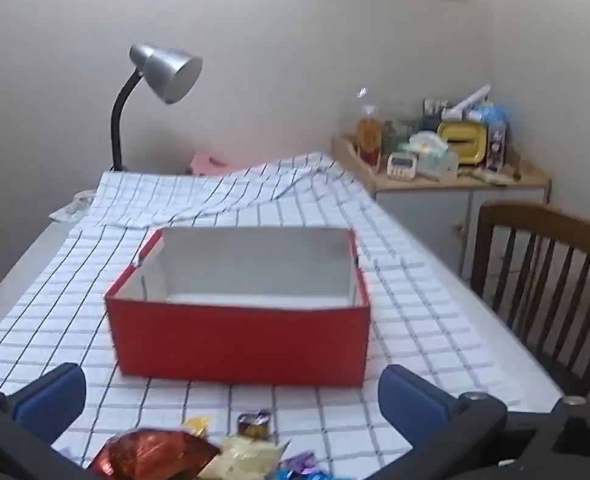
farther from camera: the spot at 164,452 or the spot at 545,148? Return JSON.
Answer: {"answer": "spot at 545,148"}
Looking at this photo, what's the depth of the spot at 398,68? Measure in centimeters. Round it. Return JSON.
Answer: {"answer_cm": 137}
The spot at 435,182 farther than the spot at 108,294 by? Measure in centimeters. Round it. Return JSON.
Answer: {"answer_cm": 73}
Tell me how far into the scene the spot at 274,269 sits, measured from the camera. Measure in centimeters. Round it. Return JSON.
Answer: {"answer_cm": 67}
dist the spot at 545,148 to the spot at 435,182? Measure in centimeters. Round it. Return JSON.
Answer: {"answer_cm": 43}
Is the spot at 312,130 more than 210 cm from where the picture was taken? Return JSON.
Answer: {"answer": false}
